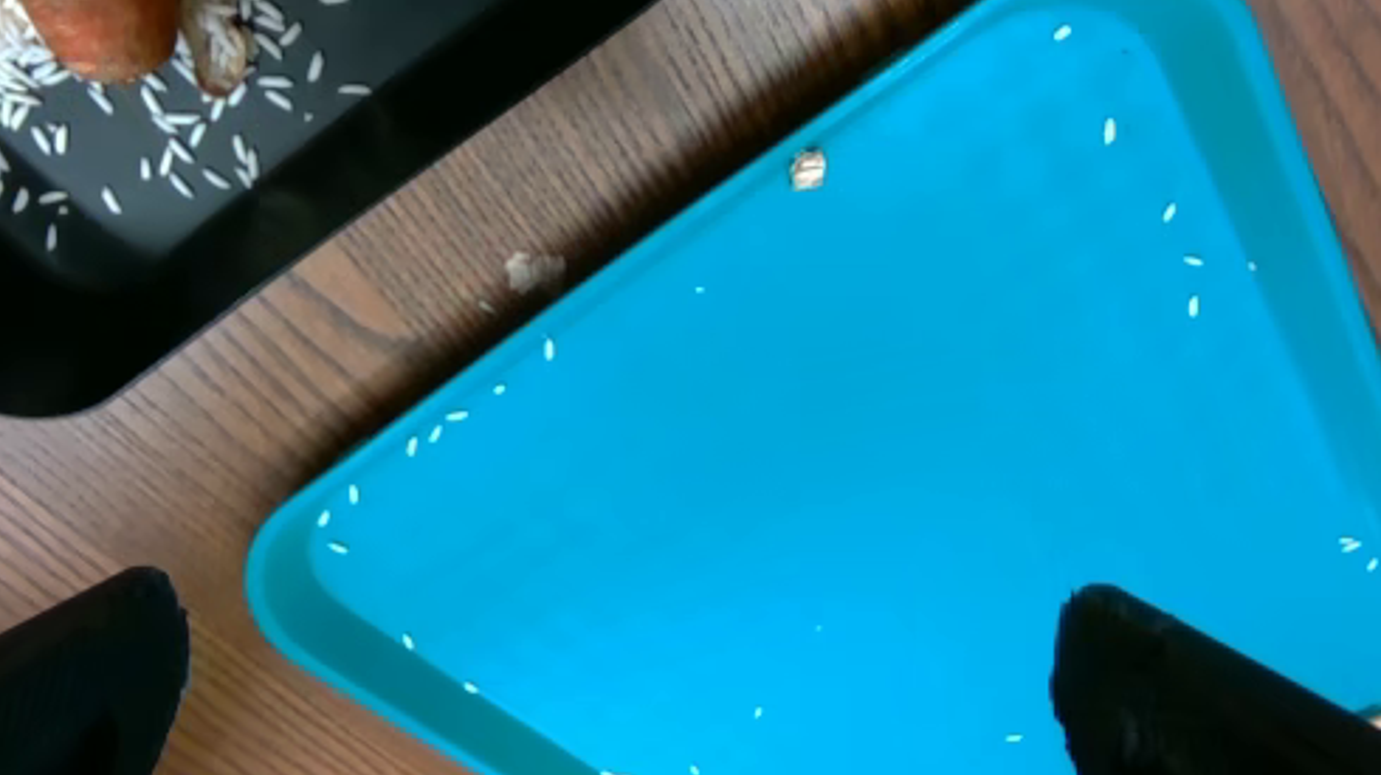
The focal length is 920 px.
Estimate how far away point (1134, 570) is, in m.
0.314
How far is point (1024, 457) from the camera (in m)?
0.281
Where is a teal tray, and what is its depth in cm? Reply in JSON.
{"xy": [686, 570], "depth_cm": 28.9}
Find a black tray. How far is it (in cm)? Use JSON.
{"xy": [21, 325], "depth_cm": 20.5}
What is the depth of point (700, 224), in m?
0.224
